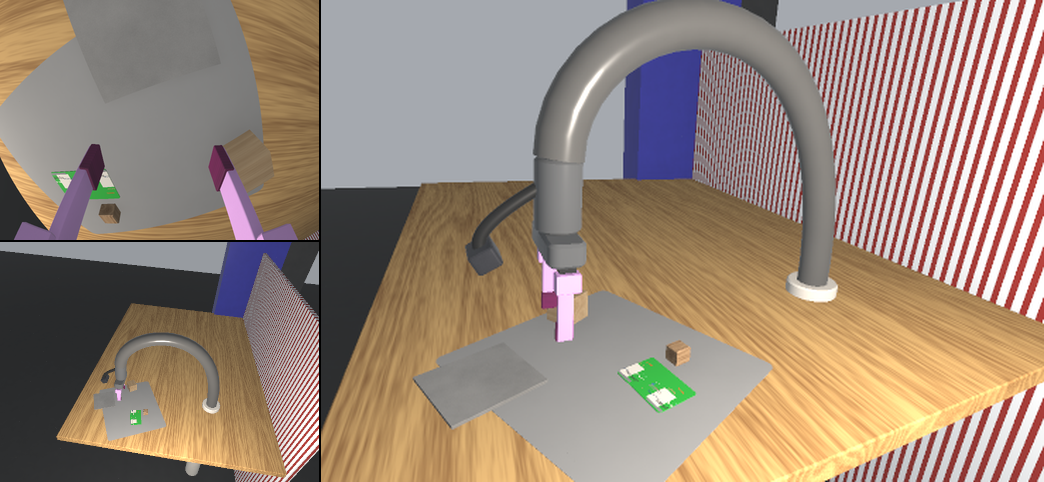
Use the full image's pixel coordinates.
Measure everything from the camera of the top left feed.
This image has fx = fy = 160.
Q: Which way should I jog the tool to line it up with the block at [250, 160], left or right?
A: Right.
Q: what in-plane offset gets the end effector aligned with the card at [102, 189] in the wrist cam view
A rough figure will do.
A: 70 mm to the left / 95 mm down.
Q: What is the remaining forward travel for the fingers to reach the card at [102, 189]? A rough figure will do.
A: Around 44 mm.
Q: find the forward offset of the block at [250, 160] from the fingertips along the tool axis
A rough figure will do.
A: Around 13 mm.
